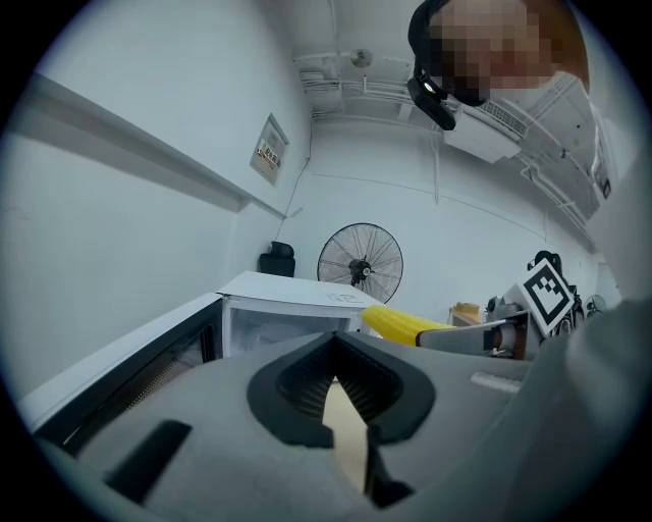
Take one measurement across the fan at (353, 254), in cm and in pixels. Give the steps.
True size ≈ 68.2 cm
Opposite edges: (325, 245), (401, 271)
Apparent size = sqrt((401 - 325)^2 + (271 - 245)^2) = 80 px
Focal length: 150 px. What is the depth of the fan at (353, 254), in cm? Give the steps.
Distance = focal length * true size / apparent size = 150 * 68.2 / 80 = 127.9 cm
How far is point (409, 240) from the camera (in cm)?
166.1
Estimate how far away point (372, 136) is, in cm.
168.7
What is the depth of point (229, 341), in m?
0.28
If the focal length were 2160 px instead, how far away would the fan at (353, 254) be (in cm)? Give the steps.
Distance = focal length * true size / apparent size = 2160 * 68.2 / 80 = 1841.4 cm
